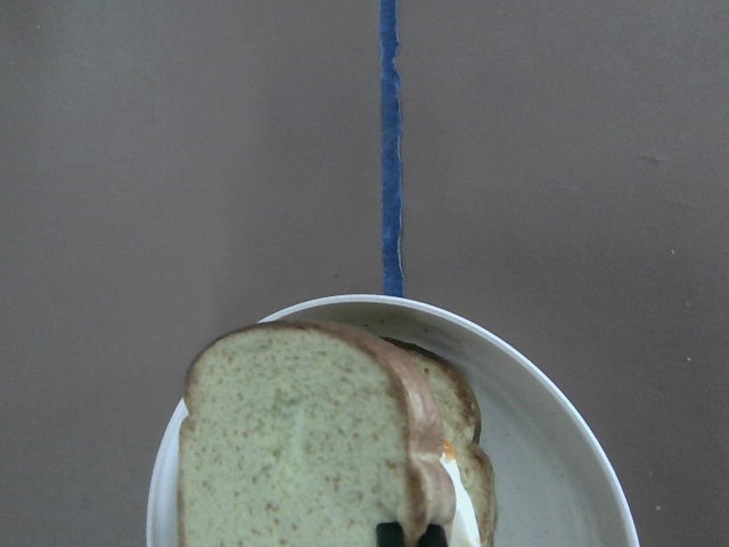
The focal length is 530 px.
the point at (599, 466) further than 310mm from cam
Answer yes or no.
no

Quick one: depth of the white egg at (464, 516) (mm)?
The white egg at (464, 516) sits about 160mm away.

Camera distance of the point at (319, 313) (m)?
0.226m or so.

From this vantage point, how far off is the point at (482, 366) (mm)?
The camera is 218mm from the point at (482, 366).

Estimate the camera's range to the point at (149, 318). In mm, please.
Maybe 285mm.

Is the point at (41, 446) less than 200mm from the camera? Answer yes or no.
no

